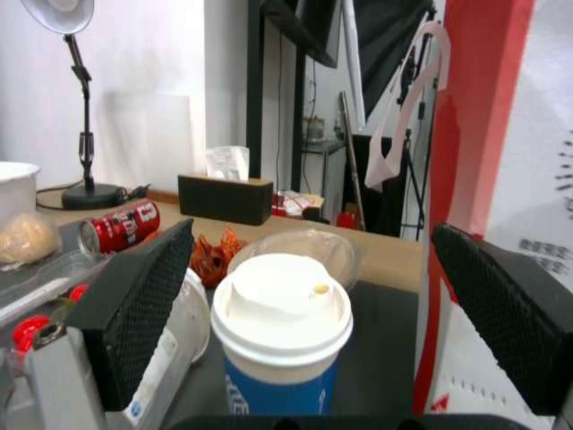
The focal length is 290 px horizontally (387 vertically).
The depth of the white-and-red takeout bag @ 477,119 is 6in.
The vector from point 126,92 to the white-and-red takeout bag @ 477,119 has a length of 38in.
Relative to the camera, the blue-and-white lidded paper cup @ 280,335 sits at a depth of 6in.
